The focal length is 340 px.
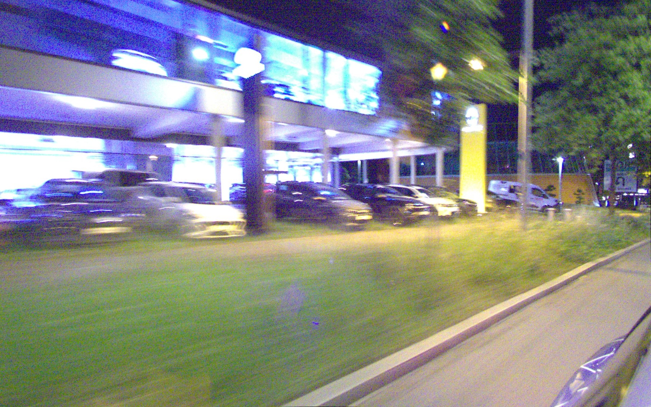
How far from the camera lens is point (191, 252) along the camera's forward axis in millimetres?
7324

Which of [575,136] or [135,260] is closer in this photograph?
[135,260]

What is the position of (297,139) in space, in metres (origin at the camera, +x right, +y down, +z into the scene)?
(-1.83, -4.45, 25.99)

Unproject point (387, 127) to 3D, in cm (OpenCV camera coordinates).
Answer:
(121, -128, 618)

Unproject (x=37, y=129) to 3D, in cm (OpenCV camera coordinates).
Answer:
(-1416, -337, 1681)

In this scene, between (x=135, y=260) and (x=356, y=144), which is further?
(x=356, y=144)

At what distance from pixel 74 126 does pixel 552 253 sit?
21.4 m

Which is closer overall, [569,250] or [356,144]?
[569,250]

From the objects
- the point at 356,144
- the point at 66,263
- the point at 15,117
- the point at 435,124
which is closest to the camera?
the point at 435,124

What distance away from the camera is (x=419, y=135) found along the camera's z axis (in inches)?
212

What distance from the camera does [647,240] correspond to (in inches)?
459

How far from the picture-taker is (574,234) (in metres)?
7.65

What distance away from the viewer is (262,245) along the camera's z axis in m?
8.44

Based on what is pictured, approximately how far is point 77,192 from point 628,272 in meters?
13.5

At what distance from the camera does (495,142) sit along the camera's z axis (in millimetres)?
50772

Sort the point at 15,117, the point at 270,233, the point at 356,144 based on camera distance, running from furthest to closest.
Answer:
the point at 356,144
the point at 15,117
the point at 270,233

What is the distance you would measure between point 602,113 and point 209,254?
16614mm

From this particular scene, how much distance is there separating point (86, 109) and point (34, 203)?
28.2 feet

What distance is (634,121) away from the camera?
13.4 meters

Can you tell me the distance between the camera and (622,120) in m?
13.1

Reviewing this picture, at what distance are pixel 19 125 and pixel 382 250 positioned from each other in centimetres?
1912

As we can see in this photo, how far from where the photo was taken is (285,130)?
1929 centimetres

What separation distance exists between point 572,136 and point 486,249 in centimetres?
1083
